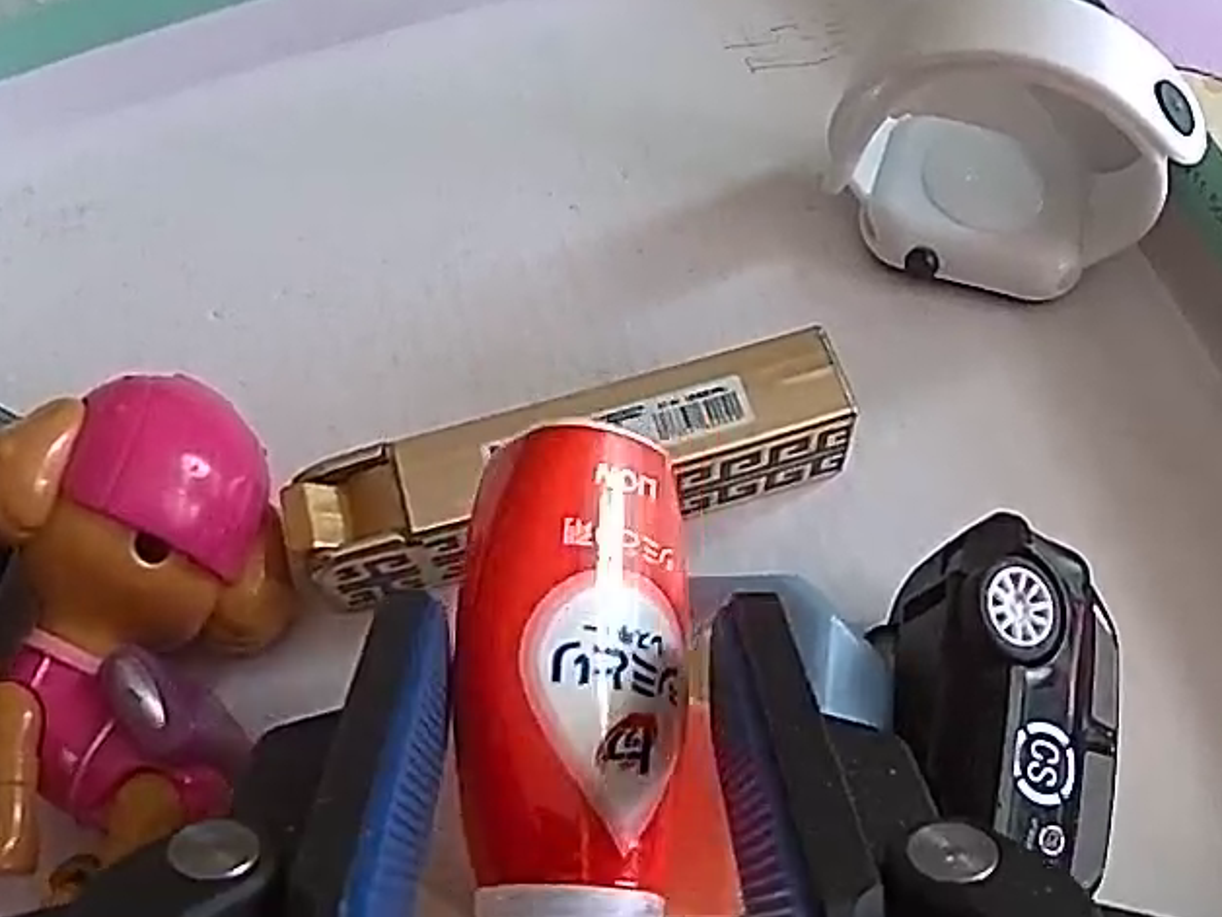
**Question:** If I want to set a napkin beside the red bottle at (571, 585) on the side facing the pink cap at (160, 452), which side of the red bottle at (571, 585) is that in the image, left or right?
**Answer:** Left.

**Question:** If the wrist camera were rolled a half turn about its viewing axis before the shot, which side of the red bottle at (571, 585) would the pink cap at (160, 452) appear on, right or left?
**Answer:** Right.

